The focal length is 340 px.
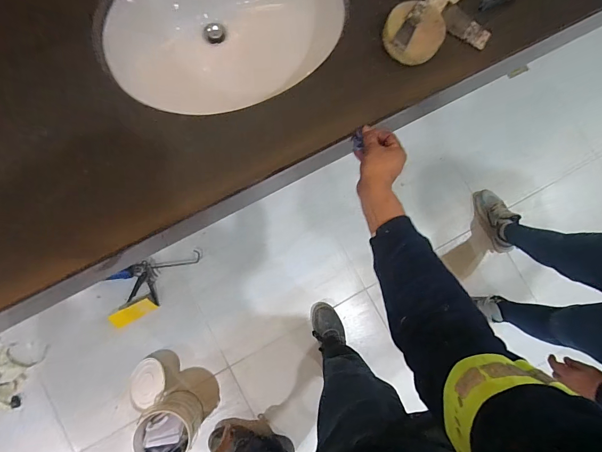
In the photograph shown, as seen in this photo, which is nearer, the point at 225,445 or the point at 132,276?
the point at 225,445

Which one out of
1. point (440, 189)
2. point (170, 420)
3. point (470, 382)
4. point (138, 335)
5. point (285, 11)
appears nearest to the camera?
point (470, 382)

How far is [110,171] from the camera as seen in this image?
2.782ft

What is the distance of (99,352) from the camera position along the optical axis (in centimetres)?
127.8

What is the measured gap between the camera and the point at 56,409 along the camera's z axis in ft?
4.09

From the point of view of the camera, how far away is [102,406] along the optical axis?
4.126 ft

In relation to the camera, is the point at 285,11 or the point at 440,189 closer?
the point at 285,11

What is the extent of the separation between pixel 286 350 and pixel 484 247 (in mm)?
926

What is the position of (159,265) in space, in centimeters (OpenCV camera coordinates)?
(-55.2, 15.5, 132.6)

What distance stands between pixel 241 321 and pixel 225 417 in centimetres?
35.6

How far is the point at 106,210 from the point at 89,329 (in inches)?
26.94

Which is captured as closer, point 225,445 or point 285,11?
point 285,11

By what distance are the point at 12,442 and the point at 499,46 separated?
2.07 meters

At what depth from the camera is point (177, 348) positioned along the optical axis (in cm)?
130.8

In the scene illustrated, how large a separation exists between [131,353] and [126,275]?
0.30m

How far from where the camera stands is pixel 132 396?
4.071 ft

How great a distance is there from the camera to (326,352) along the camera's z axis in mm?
1204

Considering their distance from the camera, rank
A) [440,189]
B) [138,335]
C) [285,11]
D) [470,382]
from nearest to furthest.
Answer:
[470,382], [285,11], [138,335], [440,189]

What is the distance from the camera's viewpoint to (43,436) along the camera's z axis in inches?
48.29

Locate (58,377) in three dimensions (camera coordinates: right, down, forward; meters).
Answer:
(-0.907, 0.568, 1.264)

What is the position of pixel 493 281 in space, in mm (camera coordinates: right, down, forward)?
(893, 260, 1543)

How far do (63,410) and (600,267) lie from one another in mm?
1879

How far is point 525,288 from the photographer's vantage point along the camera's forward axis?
1400 mm
